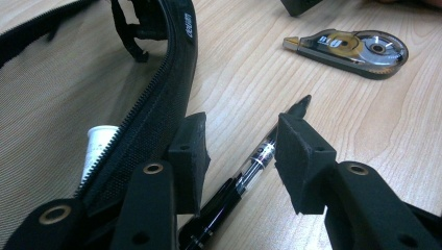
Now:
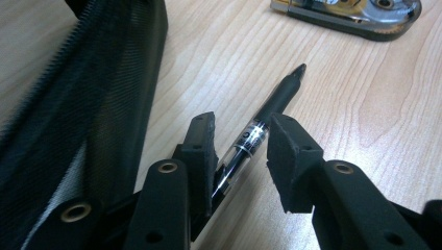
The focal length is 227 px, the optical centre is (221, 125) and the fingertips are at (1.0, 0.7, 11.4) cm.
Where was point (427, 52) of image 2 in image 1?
[414, 91]
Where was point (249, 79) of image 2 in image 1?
[263, 105]
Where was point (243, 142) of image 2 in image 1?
[258, 155]
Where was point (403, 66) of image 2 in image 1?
[393, 101]
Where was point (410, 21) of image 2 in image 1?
[399, 65]
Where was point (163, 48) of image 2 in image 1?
[193, 74]
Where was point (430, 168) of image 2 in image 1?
[413, 187]
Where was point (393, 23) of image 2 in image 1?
[384, 65]
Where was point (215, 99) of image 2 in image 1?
[234, 119]
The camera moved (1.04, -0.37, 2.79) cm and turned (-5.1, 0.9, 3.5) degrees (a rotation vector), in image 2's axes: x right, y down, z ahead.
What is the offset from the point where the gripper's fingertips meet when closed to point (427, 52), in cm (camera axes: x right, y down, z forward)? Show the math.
Match in image 1: (414, 91)
Lens distortion: small
With the camera's turn undone = (414, 91) rotated by (5.1, -0.9, -3.5) degrees = (409, 59)
Disparity in x = 409 - 427 = -18 px
Pixels from centre = 409 - 221 = 188 px
Depth = (focal length * move right - pixels from centre * move ahead) / disparity = (227 * 1.04 - 188 * 2.79) / (-18) = (236.08 - 524.52) / (-18) = -288.44 / (-18) = 16.0 cm
Right of the camera ≈ 14.7 cm
Down from the camera ≈ -5.2 cm
Offset = (right, down, depth) - fingertips = (14.7, -5.2, 16.0) - (1.0, 0.7, 11.4) = (13.7, -5.9, 4.6) cm
Between the fingers? no
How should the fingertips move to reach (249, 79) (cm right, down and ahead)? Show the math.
Match in image 1: (263, 105)
Lens distortion: small
With the camera's turn undone = (263, 105) rotated by (5.1, -0.9, -3.5) degrees = (258, 82)
Disparity in x = 258 - 249 = 9 px, too small to triangulate
Depth ≈ 15.0 cm
Right of the camera = (x - centre x) * depth / focal length = (249 - 221) * 15.0 / 227 = 1.9 cm
Down from the camera = (y - centre y) * depth / focal length = (79 - 125) * 15.0 / 227 = -3.0 cm
Offset = (right, down, depth) - fingertips = (1.9, -3.0, 15.0) - (1.0, 0.7, 11.4) = (0.9, -3.7, 3.6) cm
Between the fingers? no
